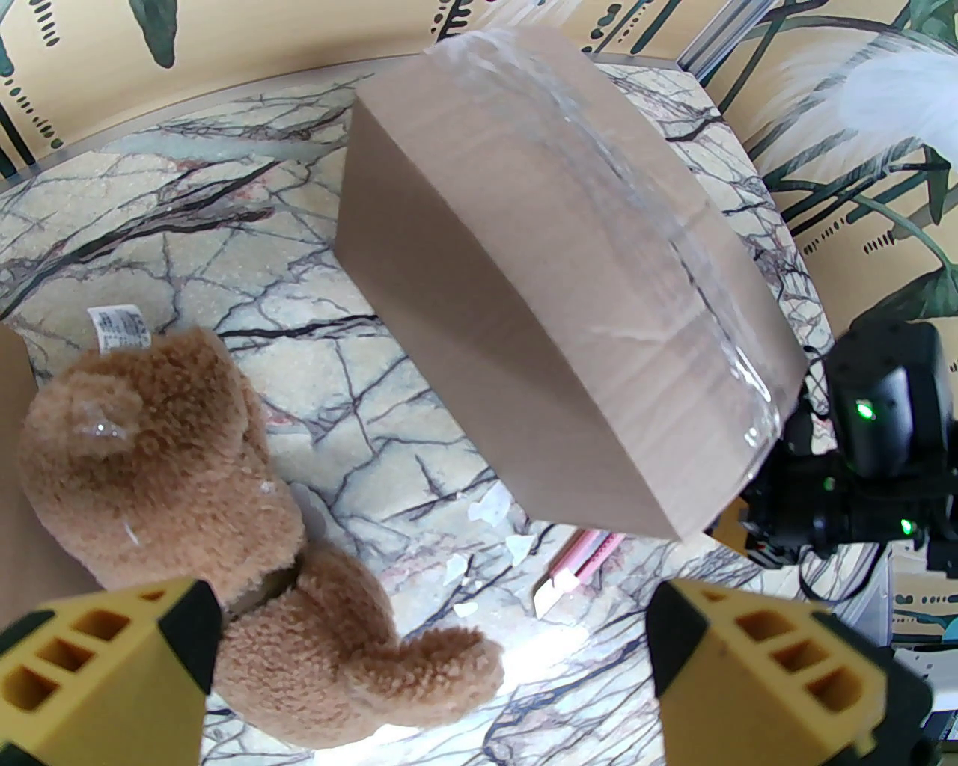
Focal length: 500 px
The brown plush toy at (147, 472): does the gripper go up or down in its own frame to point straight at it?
Down
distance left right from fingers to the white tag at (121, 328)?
Left 11.8 centimetres
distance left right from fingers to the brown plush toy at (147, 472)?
Left 9.5 centimetres
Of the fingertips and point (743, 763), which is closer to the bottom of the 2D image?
Point (743, 763)
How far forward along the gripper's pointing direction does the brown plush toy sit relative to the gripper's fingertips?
6.4 centimetres
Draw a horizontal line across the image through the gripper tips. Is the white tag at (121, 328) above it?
Yes
